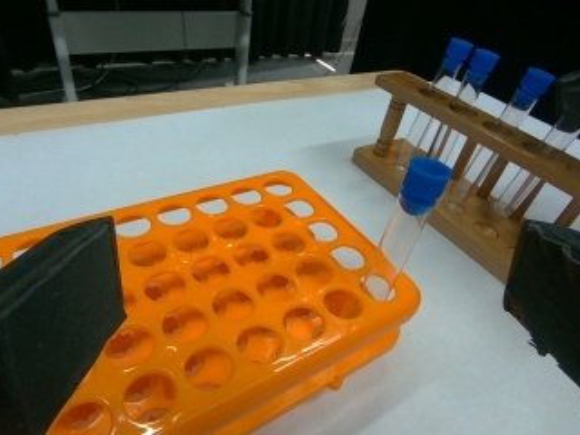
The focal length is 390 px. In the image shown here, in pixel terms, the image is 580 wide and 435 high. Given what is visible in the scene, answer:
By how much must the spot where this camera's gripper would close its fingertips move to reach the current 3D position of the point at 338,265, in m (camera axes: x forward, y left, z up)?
(0.087, -0.019, -0.017)

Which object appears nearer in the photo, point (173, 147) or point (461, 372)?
point (461, 372)

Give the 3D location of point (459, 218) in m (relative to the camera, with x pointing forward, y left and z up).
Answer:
(0.310, -0.131, -0.001)

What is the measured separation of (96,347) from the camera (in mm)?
75

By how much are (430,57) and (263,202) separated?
127.5 cm

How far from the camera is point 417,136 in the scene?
333mm

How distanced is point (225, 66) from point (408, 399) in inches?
90.65

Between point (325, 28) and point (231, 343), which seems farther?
point (325, 28)

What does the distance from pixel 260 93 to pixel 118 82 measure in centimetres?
164.4

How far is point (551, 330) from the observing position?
76 millimetres

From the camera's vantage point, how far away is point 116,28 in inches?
58.71

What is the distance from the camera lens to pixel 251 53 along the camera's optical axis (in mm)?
2319

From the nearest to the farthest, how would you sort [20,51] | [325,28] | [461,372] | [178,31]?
[461,372] < [178,31] < [20,51] < [325,28]

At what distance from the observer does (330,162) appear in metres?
0.375

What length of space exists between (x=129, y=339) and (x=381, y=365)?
0.133 metres

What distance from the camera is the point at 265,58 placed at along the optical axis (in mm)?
2403

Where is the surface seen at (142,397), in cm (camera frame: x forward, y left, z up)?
(13.9, 5.3, -6.5)

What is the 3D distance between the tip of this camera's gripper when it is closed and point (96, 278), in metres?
0.058

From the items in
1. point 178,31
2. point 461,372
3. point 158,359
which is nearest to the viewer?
point 158,359

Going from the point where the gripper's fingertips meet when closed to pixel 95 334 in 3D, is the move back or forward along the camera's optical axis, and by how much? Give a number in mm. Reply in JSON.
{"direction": "back", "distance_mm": 40}

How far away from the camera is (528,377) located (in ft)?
0.737

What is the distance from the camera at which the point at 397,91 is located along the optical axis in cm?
31.7

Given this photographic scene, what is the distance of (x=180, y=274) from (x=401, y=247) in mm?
100

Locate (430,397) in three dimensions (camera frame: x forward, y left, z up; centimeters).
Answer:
(20.5, -7.3, -9.3)

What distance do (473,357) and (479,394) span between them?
0.023m

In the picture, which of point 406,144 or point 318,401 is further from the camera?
point 406,144

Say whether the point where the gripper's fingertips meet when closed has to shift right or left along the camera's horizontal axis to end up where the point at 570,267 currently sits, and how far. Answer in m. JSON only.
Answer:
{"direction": "right", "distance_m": 0.045}
